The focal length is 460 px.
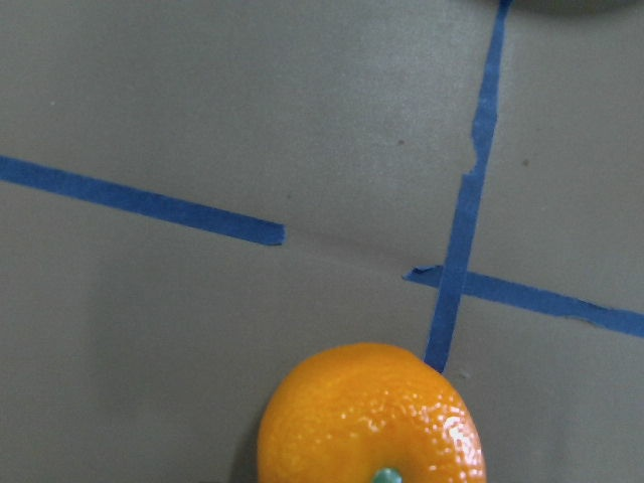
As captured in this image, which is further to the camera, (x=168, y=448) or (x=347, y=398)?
(x=168, y=448)

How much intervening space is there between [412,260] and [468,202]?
0.037 meters

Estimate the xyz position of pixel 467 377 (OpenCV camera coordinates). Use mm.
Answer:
(62, 59, 198)

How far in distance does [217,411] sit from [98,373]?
0.050 m

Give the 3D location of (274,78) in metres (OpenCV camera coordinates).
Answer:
(-0.021, -0.071, 0.205)

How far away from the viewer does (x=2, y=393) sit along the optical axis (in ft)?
0.595

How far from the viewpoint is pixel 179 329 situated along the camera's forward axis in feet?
0.622

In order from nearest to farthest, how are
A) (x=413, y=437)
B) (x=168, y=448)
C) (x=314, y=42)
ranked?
(x=413, y=437)
(x=168, y=448)
(x=314, y=42)

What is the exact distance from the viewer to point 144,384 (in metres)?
0.186

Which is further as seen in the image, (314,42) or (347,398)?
(314,42)

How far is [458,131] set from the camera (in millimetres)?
210

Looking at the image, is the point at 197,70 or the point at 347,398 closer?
the point at 347,398

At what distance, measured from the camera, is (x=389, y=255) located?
201 mm

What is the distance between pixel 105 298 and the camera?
7.42 inches

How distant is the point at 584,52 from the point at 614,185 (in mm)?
65

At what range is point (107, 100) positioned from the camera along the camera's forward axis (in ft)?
0.650

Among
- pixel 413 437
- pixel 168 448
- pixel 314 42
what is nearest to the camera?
pixel 413 437

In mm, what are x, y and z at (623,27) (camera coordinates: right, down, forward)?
(146, -103, 223)

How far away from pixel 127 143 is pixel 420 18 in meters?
0.143

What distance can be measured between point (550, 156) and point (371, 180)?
0.084 m

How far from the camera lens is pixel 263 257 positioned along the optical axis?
196mm

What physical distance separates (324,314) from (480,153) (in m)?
0.101

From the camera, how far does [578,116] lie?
216 millimetres
